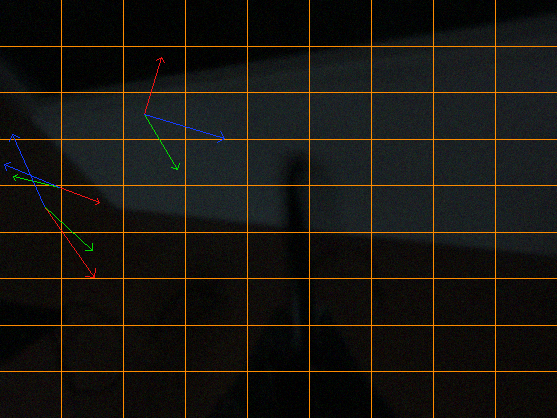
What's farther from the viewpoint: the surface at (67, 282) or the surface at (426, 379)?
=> the surface at (67, 282)
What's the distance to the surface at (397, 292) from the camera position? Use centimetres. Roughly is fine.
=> 66 cm
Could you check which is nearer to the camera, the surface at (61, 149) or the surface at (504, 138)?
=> the surface at (504, 138)
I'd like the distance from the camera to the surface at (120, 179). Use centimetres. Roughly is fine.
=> 106 cm
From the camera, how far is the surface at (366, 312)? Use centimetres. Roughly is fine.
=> 66 cm
